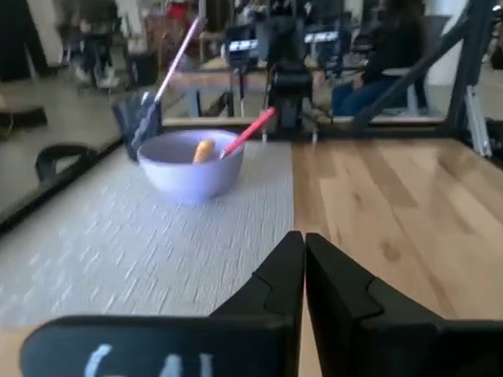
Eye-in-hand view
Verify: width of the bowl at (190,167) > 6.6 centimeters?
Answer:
yes
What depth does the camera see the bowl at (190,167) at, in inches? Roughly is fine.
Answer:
The bowl at (190,167) sits about 17 inches away.
